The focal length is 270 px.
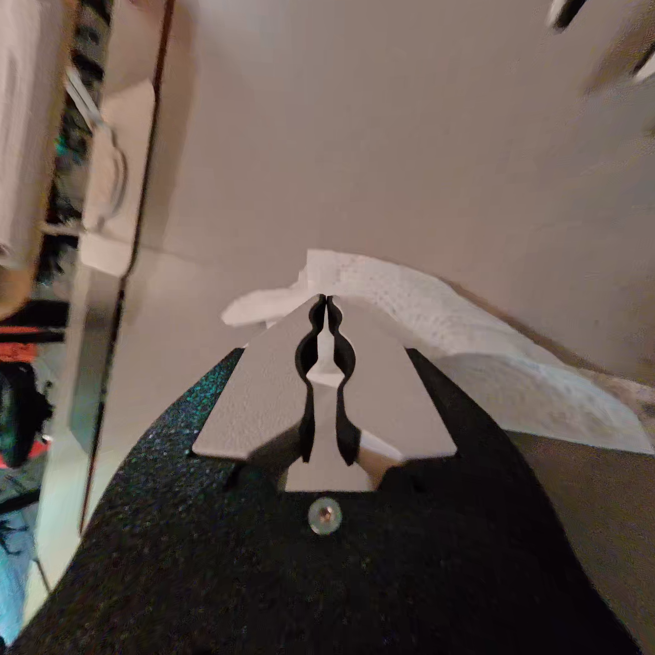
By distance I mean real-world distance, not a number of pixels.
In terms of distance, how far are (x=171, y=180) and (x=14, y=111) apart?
0.11m

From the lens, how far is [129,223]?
0.33m

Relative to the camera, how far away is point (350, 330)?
10.7 centimetres

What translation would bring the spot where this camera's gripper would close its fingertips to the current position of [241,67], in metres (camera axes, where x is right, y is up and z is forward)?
(-0.073, 0.205, 0.080)

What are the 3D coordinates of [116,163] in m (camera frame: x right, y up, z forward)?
(-0.262, 0.203, 0.341)

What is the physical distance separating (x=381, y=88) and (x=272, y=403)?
0.19 metres

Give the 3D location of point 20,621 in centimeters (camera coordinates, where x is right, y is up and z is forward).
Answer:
(-313.3, -300.7, 280.9)

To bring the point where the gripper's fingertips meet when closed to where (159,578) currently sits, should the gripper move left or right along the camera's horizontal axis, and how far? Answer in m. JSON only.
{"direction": "left", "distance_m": 0.026}

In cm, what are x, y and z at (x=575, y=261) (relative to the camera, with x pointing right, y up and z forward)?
(10.3, 2.8, 11.4)

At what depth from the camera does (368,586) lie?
42 millimetres

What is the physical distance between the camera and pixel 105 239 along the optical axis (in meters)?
0.36

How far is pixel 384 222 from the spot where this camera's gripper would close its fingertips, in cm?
5.8

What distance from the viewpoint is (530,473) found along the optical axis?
61mm

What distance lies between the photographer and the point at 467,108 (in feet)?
0.45

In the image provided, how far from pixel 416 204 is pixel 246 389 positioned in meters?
0.13

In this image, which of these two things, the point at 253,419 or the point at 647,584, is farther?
the point at 647,584

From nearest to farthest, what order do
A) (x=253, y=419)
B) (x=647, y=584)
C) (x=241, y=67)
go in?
(x=253, y=419) → (x=647, y=584) → (x=241, y=67)

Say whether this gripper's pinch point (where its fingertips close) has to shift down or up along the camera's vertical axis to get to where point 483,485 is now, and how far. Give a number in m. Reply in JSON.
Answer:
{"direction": "down", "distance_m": 0.048}

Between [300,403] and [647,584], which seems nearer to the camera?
[300,403]

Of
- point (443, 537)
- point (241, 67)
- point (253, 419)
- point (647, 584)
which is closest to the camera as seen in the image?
point (443, 537)

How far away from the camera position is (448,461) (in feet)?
0.21

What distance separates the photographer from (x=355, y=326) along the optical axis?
4.30 inches

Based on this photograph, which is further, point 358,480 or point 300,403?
point 358,480

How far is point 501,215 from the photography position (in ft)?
0.42

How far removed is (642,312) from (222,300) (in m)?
0.25

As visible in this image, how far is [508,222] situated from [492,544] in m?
0.13

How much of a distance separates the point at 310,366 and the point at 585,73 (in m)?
0.17
